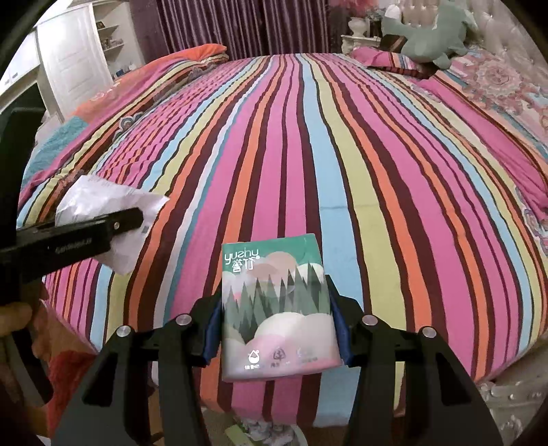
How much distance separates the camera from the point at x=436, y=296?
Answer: 5.5 inches.
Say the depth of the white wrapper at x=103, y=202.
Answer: 5.4 inches.
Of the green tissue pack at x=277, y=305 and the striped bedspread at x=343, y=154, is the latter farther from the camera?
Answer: Yes.
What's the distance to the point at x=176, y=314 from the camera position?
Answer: 6.4 inches.
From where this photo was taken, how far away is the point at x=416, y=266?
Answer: 6.3 inches.
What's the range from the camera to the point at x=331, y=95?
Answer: 16.4 inches.
